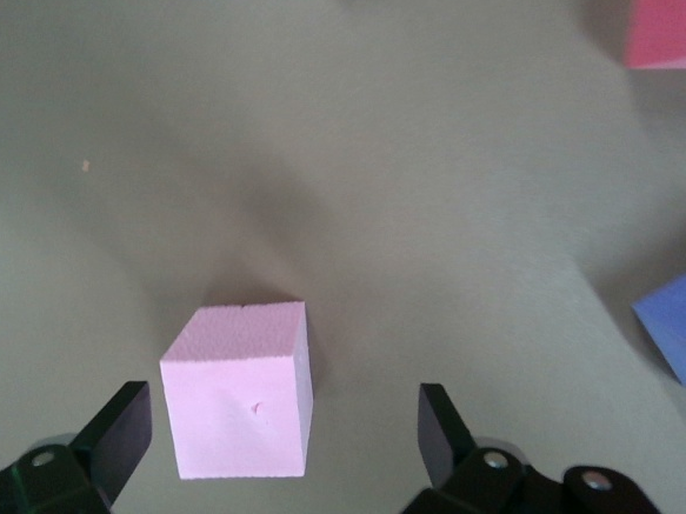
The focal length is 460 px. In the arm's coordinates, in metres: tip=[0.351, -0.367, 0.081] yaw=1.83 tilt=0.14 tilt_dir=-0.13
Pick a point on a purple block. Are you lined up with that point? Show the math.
Purple block: pixel (660, 311)
Spot straight below the gripper: (292, 368)
Offset right in the image: about 0.182 m
Offset up in the image: about 0.005 m
Image right, in the arm's axes = (cos(yaw), sin(yaw)) = (cos(1.83), sin(1.83)) = (-0.256, 0.967)
Image up, in the arm's axes = (-sin(yaw), cos(yaw)) = (-0.967, -0.256)
Move = offset right * image right + offset up * image up = 0.182 * (-0.256, 0.967) + 0.005 * (-0.967, -0.256) = (-0.051, 0.175) m
Goal = tip + move = (0.351, -0.367) + (-0.051, 0.175) = (0.300, -0.192) m
Distance to move = sqrt((-0.051)^2 + 0.175^2) = 0.182 m
Lined up (within 0.02 m)? 0.182 >= 0.02, so no
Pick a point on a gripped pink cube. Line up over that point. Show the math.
Gripped pink cube: pixel (234, 369)
Spot straight below the gripper: (292, 368)
Offset right in the image: about -0.025 m
Offset up in the image: about -0.001 m
Image right, in the arm's axes = (cos(yaw), sin(yaw)) = (cos(1.83), sin(1.83)) = (-0.256, 0.967)
Image up, in the arm's axes = (-sin(yaw), cos(yaw)) = (-0.967, -0.256)
Move = offset right * image right + offset up * image up = -0.025 * (-0.256, 0.967) + (-0.001) * (-0.967, -0.256) = (0.007, -0.024) m
Goal = tip + move = (0.351, -0.367) + (0.007, -0.024) = (0.358, -0.391) m
Distance to move = sqrt(0.007^2 + (-0.024)^2) = 0.025 m
Already lined up (within 0.02 m)? 0.025 >= 0.02, so no
